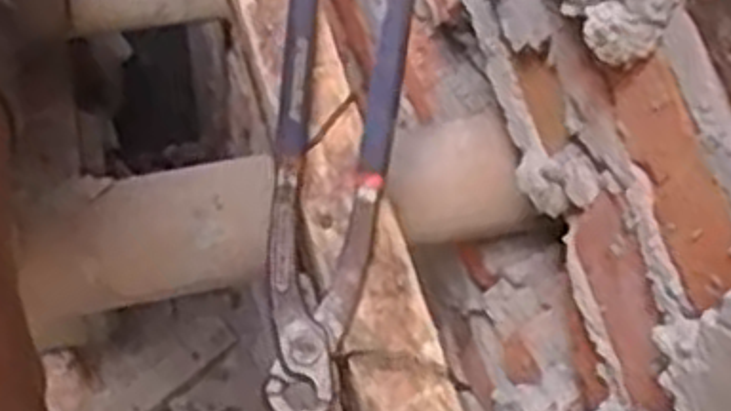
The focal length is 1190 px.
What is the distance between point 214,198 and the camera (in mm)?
549

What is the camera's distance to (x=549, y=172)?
1.628 feet

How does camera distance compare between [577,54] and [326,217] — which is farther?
[326,217]

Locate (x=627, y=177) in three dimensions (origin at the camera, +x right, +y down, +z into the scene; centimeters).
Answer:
(9.3, -1.0, 42.7)

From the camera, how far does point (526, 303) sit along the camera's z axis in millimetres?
617

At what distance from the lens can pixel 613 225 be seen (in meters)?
0.448

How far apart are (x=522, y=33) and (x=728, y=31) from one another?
0.154 metres

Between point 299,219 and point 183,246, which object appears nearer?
point 299,219

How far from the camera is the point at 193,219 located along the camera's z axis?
551 millimetres

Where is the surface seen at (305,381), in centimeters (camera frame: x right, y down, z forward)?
(-2.3, 6.7, 45.4)

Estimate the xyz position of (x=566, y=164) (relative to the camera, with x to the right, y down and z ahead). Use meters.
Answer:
(0.081, -0.017, 0.484)

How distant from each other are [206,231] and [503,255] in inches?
6.22

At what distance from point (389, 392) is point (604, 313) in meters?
0.091

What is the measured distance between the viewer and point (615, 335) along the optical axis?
47.0 cm

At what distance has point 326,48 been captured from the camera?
0.522 metres

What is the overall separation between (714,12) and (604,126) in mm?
98

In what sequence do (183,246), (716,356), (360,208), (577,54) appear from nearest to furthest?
(716,356) → (577,54) → (360,208) → (183,246)

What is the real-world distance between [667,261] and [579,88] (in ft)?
0.251

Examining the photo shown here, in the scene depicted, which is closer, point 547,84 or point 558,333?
point 547,84

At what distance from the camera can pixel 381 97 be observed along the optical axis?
0.507 meters

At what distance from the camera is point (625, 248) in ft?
1.451

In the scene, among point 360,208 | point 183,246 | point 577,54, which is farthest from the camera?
point 183,246

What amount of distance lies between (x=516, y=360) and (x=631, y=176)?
0.636 feet
